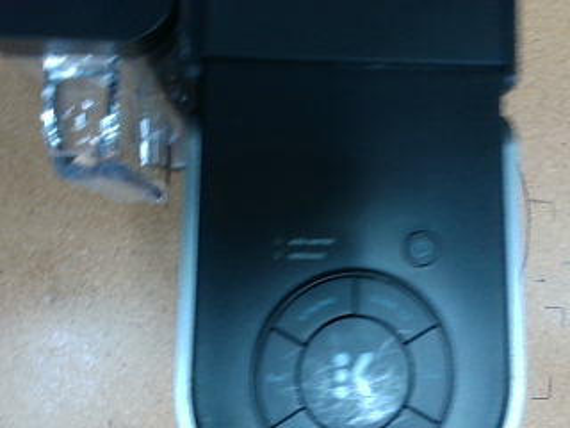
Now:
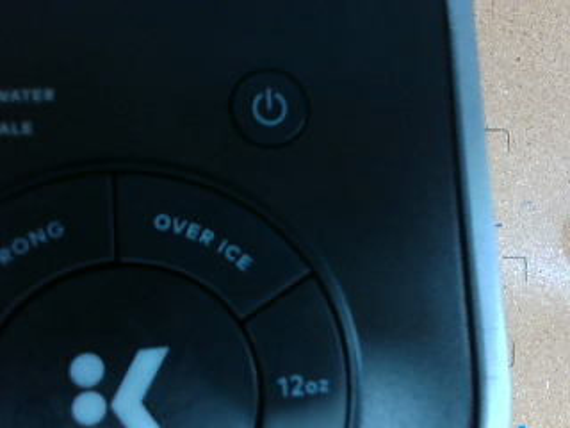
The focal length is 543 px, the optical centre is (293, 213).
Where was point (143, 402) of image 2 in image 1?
[362, 374]
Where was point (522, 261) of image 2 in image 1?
[560, 311]
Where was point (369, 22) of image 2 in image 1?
[464, 212]
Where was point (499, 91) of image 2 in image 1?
[546, 171]
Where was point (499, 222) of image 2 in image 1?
[543, 278]
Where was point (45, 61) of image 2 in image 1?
[328, 228]
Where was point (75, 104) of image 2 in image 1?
[339, 247]
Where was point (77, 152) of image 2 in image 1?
[340, 267]
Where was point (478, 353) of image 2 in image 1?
[509, 366]
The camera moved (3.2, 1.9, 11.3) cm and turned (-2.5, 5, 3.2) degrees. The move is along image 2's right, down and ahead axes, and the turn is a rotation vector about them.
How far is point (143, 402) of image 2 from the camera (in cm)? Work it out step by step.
Match in image 1: (362, 374)
Lens distortion: small
Without the rotation = (362, 374) rotated by (2.5, -5, -3.2) degrees = (322, 345)
Disparity in x = 322 - 143 = 179 px
Pixels from centre = 322 - 293 = 29 px
Depth = (focal length × move right - pixels from centre × move ahead) / disparity = (543 × 3.2 - 29 × 11.3) / 179 = (1737.6 - 327.7) / 179 = 1409.9 / 179 = 7.9 cm
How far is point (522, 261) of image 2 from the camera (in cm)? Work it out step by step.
Match in image 1: (560, 311)
Lens distortion: small
Without the rotation = (560, 311) rotated by (2.5, -5, -3.2) degrees = (506, 270)
Disparity in x = 506 - 522 = -16 px
Pixels from centre = 506 - 293 = 213 px
Depth = (focal length × move right - pixels from centre × move ahead) / disparity = (543 × 3.2 - 213 × 11.3) / (-16) = (1737.6 - 2406.9) / (-16) = -669.3 / (-16) = 41.8 cm
